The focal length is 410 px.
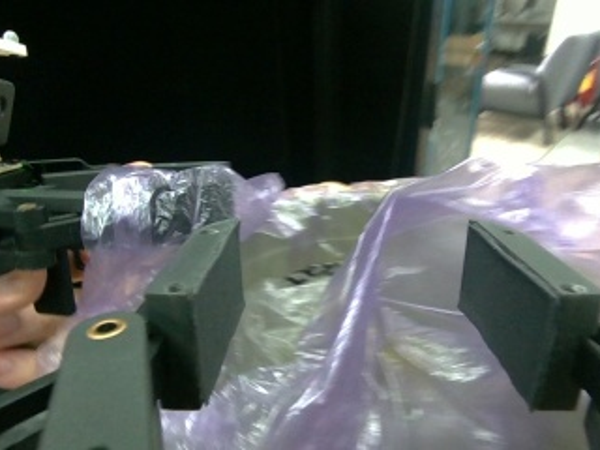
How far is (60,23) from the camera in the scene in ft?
3.134

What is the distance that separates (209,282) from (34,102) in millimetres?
1127

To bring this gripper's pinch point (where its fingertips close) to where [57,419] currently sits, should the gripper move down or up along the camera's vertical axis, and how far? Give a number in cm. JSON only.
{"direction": "down", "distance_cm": 1.7}

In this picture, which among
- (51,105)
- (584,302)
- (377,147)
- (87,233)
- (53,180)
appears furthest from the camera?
(377,147)

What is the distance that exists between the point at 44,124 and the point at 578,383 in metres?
1.193

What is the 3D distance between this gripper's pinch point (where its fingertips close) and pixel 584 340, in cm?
5.8

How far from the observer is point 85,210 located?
139mm

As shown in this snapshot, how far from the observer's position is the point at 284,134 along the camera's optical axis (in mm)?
1563

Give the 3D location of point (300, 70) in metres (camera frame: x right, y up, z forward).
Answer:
(0.006, 0.570, 1.500)

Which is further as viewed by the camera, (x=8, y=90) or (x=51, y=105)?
(x=51, y=105)

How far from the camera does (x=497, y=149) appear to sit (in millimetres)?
2772

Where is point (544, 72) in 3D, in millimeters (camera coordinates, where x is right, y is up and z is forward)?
(1768, 1104, 2838)

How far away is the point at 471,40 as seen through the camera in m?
1.676

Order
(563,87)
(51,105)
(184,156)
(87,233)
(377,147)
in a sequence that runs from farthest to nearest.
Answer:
(563,87), (377,147), (184,156), (51,105), (87,233)

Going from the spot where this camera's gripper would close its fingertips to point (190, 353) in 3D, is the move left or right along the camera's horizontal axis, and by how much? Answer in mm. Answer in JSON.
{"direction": "left", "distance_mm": 34}

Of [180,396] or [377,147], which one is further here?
[377,147]

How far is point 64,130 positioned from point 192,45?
420 millimetres

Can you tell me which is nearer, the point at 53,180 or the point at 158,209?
the point at 158,209

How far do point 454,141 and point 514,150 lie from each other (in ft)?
3.757

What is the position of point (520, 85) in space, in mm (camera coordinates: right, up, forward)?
(1585, 1005, 2838)

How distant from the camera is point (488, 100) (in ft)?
9.798

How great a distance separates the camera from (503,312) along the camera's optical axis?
0.270ft

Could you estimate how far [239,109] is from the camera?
1.381 m

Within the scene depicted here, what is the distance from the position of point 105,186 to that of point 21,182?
0.219ft

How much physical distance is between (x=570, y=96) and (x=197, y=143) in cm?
306.5

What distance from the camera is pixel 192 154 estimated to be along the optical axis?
1320 mm

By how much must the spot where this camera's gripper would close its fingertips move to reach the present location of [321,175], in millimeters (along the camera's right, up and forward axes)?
(80, 217, 1619)
